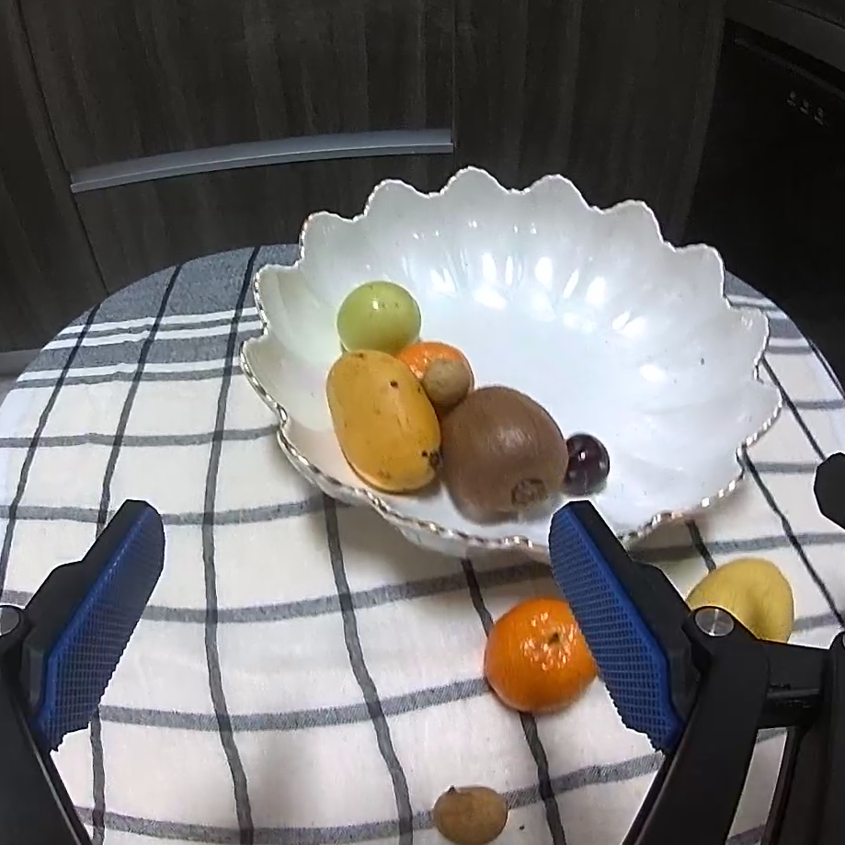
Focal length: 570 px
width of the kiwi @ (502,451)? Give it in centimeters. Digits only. 5.7
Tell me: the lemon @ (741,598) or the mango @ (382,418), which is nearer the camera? lemon
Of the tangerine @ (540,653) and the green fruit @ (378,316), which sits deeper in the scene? green fruit
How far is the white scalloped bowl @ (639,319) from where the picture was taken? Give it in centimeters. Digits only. 33.4
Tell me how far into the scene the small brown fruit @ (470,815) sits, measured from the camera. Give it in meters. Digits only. 0.147
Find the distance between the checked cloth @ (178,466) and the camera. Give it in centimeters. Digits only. 29.9
